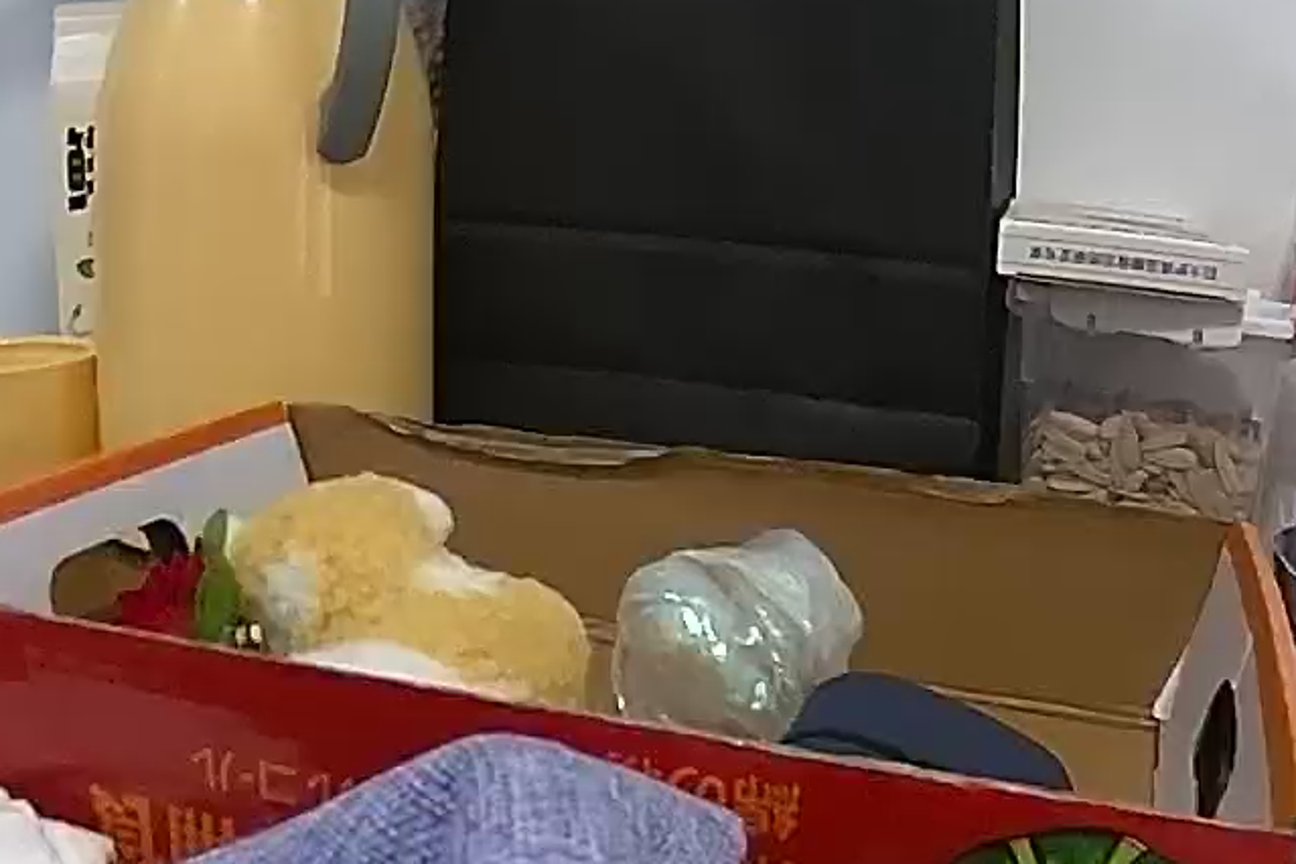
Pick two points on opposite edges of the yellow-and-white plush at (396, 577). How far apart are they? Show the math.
Real size ≈ 8.9 cm
Edge pixels: (227, 548), (573, 608)
Size in the image = √((573 - 227)² + (608 - 548)²) = 351 px
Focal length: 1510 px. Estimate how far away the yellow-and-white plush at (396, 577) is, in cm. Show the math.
Distance = focal length × real size / size in the image = 1510 × 8.9 / 351 = 38.3 cm
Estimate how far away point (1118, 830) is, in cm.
23.0
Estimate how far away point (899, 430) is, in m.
0.604
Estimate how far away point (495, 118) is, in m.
0.642
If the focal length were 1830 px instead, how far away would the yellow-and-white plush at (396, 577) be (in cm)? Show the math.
Distance = focal length × real size / size in the image = 1830 × 8.9 / 351 = 46.4 cm
